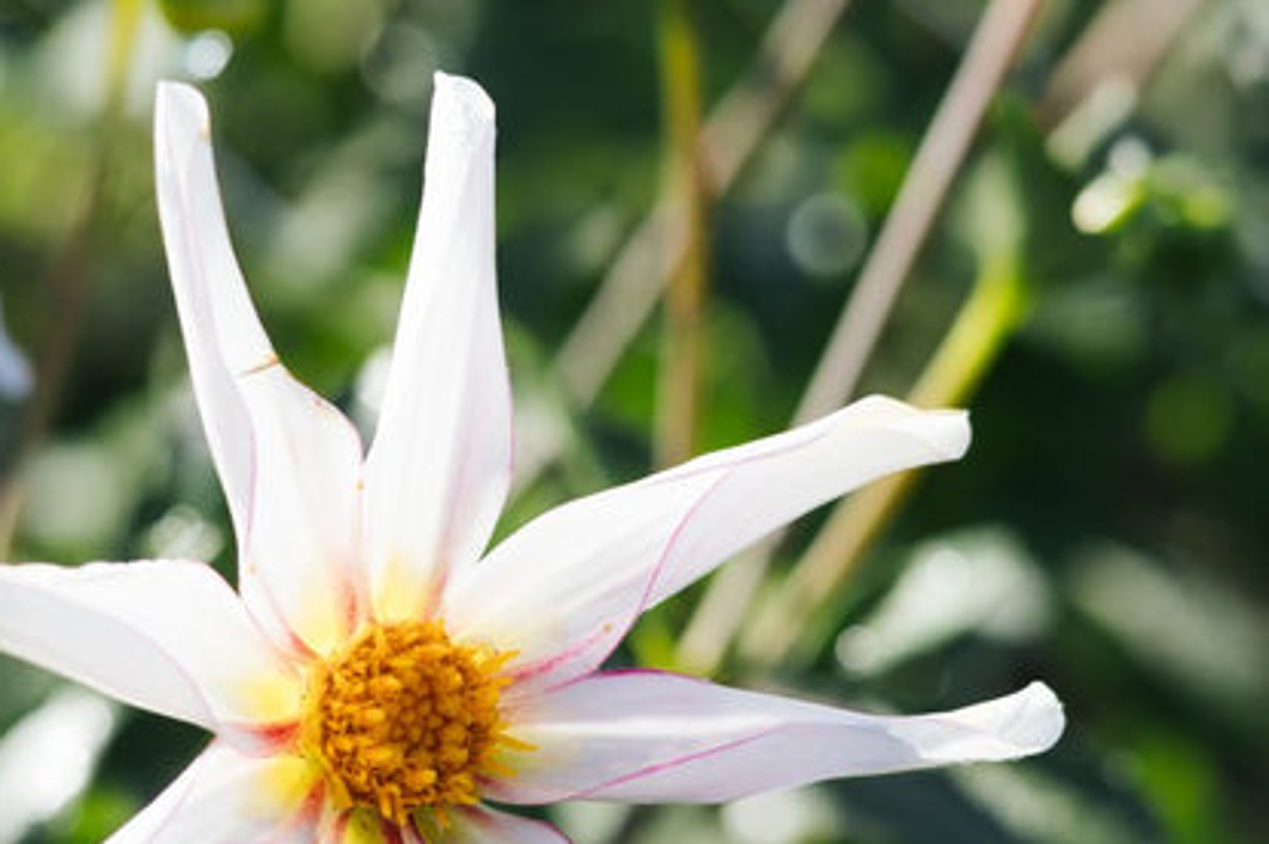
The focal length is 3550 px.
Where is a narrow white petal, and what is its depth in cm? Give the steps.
Location: (738, 738)
Edge pixels: (518, 750), (1062, 726)
Apparent size = √((1062 - 518)² + (750 - 726)²) = 545 px
True size ≈ 4.4 cm
Depth = focal length · true size / apparent size = 3550 · 4.4 / 545 = 28.7 cm
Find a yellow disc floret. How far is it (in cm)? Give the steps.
Location: (405, 717)
Edge pixels: (322, 766), (509, 655)
Apparent size = √((509 - 322)² + (766 - 655)²) = 217 px
True size ≈ 1.8 cm
Depth = focal length · true size / apparent size = 3550 · 1.8 / 217 = 29.4 cm
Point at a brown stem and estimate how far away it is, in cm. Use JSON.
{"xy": [686, 218], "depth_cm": 39.7}
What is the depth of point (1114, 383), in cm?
52.1
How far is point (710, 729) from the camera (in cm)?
28.9
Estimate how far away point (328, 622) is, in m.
0.296
